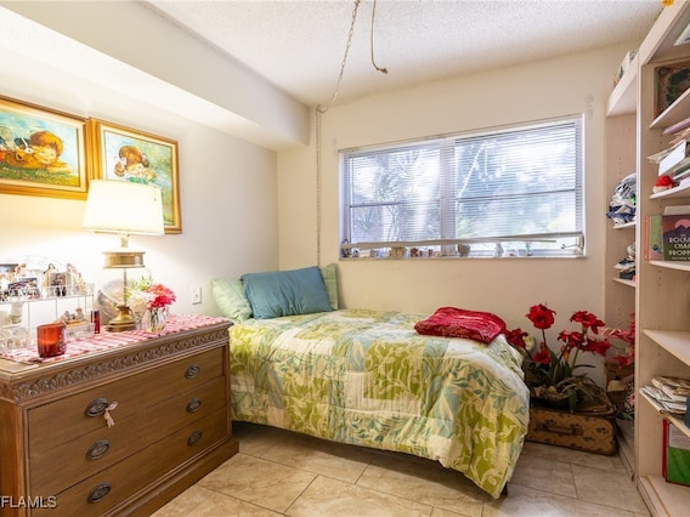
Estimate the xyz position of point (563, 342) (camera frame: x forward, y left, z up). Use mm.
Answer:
(2147, -1458, -563)

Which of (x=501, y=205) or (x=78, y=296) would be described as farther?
(x=501, y=205)

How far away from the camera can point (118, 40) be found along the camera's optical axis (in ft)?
5.45

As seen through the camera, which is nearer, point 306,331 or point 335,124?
point 306,331

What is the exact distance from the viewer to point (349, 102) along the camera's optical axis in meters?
2.91

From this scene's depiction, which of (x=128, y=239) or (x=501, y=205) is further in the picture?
(x=501, y=205)

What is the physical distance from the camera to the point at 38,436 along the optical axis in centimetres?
117

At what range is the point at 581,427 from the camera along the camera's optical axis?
182 cm

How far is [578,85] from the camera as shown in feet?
7.04

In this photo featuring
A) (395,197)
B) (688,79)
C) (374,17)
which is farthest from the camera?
(395,197)

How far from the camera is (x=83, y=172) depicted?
179cm

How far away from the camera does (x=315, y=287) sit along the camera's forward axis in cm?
277

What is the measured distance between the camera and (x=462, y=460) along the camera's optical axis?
1.47 m

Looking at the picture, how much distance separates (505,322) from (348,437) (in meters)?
1.37

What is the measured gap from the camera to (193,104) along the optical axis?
217 cm

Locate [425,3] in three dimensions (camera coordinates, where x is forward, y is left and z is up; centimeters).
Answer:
(174, -43, 135)

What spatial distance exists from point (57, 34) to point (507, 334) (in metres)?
2.74

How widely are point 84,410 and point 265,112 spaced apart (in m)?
2.13

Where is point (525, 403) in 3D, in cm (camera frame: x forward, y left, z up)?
(146, -82, -65)

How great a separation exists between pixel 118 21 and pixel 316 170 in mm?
1659

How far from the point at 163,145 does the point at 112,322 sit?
1165 millimetres

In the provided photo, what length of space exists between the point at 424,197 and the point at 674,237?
1633 millimetres

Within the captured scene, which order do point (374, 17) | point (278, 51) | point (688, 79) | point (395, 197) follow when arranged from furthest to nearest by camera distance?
1. point (395, 197)
2. point (278, 51)
3. point (374, 17)
4. point (688, 79)
